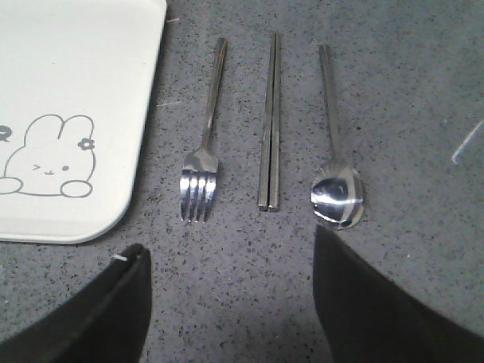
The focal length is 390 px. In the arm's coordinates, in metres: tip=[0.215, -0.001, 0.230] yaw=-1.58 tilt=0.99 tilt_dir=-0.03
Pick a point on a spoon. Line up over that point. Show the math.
Spoon: at (337, 185)
Going straight down, the gripper lands at: (233, 352)
Offset right in the image ≈ 0.075 m
Offset up in the image ≈ 0.105 m
Image right, in the arm's axes = (cos(yaw), sin(yaw)) = (cos(-1.58), sin(-1.58)) = (-0.009, -1.000)
Image up, in the arm's axes = (-sin(yaw), cos(yaw)) = (1.000, -0.009)
Move = offset right × image right + offset up × image up = 0.075 × (-0.009, -1.000) + 0.105 × (1.000, -0.009) = (0.104, -0.076) m
Goal = tip + move = (0.215, -0.001) + (0.104, -0.076) = (0.319, -0.077) m
Length of the move = √(0.104² + (-0.076)²) = 0.129 m
Lined up before the move (within 0.02 m)? 0.129 ≥ 0.02, so no
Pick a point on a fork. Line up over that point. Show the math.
Fork: at (198, 180)
Going straight down, the gripper lands at: (233, 352)
Offset right in the image ≈ -0.022 m
Offset up in the image ≈ 0.108 m
Image right, in the arm's axes = (cos(yaw), sin(yaw)) = (cos(-1.58), sin(-1.58)) = (-0.009, -1.000)
Image up, in the arm's axes = (-sin(yaw), cos(yaw)) = (1.000, -0.009)
Move = offset right × image right + offset up × image up = -0.022 × (-0.009, -1.000) + 0.108 × (1.000, -0.009) = (0.108, 0.021) m
Goal = tip + move = (0.215, -0.001) + (0.108, 0.021) = (0.323, 0.020) m
Length of the move = √(0.108² + 0.021²) = 0.110 m
Lined up before the move (within 0.02 m)? 0.110 ≥ 0.02, so no
